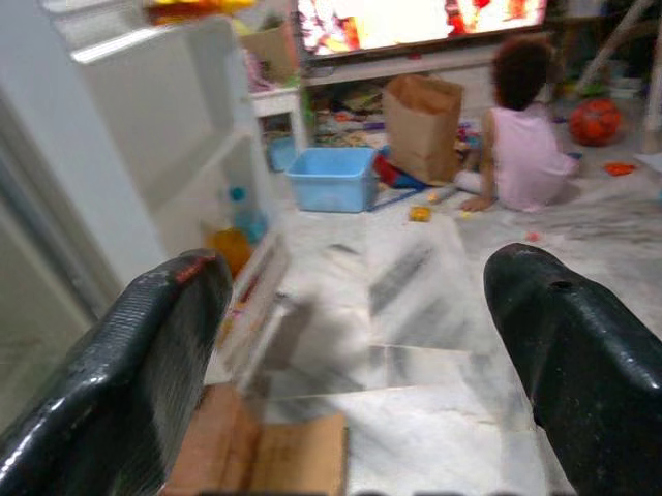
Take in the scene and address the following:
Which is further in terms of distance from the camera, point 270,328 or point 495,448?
point 270,328

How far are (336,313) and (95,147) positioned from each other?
812 millimetres

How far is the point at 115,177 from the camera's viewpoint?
18.38 inches

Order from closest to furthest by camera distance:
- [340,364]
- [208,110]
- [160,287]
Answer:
[160,287] < [208,110] < [340,364]

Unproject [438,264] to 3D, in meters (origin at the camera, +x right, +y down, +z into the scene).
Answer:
(0.309, 0.051, 1.257)

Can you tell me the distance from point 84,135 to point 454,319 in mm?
914

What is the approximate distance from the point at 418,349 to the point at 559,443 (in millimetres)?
990

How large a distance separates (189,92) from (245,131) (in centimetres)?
12.7

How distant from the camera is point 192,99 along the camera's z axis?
72.0cm

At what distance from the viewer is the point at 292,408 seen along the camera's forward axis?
3.129 ft

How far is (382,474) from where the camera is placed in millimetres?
821

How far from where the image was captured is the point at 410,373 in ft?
3.218

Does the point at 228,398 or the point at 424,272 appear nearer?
the point at 228,398

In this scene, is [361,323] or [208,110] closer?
[208,110]

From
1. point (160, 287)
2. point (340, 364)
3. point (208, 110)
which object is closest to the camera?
point (160, 287)

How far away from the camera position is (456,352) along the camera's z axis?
1.006m

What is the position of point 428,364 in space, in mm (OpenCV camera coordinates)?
(223, 277, 994)

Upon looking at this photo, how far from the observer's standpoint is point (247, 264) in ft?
2.583

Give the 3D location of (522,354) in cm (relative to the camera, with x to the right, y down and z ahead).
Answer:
(3.9, 2.2, 8.7)

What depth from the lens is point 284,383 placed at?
3.295ft

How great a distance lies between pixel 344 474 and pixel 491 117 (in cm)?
107.3

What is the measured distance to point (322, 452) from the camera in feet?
2.764

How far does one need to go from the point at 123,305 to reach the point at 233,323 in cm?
70.3
